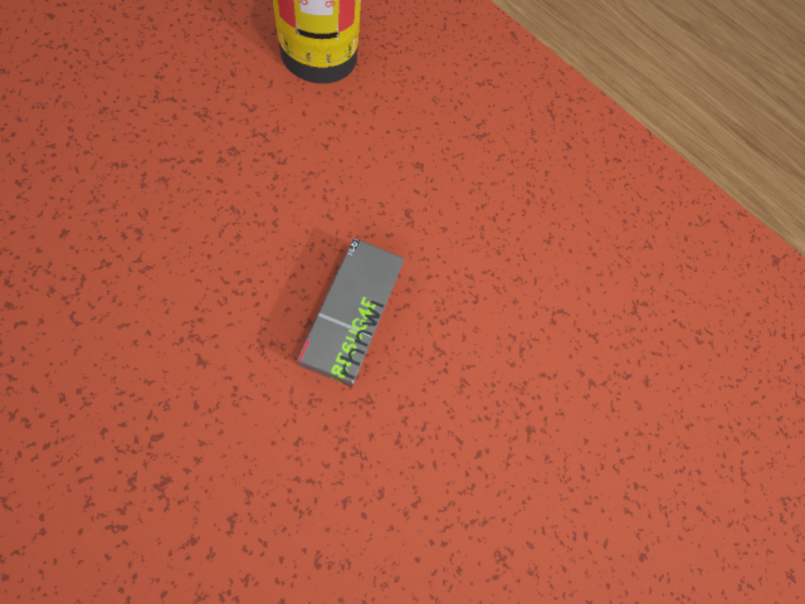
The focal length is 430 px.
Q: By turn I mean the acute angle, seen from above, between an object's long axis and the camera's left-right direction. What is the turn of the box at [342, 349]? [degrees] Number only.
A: 69
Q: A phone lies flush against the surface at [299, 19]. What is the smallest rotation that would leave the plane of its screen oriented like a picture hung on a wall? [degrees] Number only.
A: 0
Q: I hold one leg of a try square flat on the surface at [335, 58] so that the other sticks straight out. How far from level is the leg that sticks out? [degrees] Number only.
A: 0
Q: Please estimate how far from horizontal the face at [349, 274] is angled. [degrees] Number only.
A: 0
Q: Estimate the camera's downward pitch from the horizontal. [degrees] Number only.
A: 71
